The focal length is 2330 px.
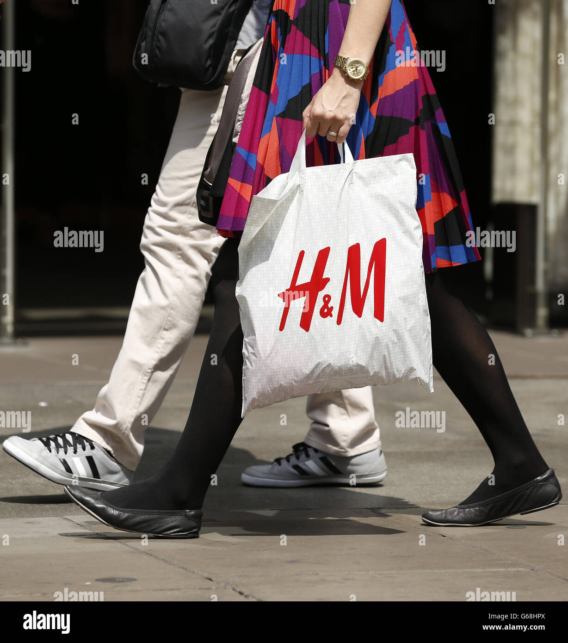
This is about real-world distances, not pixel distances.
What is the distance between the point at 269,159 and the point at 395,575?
121cm

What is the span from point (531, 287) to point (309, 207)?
1139cm

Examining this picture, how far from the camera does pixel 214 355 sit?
6.14 m

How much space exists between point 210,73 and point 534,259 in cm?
1029

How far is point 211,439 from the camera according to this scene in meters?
6.07

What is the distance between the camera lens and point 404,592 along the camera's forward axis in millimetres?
5238

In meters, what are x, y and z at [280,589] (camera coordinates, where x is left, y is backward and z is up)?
(0.01, -5.24, -0.60)

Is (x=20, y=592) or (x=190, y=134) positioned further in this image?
(x=190, y=134)

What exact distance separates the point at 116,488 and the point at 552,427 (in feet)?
11.7

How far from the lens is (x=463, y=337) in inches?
250

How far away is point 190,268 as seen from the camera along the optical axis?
7.50m

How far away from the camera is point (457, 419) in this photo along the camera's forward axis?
1042cm

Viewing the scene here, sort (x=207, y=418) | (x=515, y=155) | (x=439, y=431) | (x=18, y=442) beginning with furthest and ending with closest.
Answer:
(x=515, y=155)
(x=439, y=431)
(x=18, y=442)
(x=207, y=418)

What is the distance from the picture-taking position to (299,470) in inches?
310

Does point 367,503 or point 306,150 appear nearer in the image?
point 306,150

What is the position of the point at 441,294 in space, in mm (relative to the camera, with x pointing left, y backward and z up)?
(-431, -6395, 74)

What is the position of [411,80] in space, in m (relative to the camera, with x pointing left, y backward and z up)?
(-0.34, -6.27, 0.65)

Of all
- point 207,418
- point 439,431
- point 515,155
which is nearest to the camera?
point 207,418

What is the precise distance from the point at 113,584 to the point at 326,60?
167 cm

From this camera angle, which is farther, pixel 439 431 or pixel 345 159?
pixel 439 431

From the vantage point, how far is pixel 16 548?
598 cm

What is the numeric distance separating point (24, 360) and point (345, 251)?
26.7 feet

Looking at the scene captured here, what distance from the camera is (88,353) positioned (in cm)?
1450
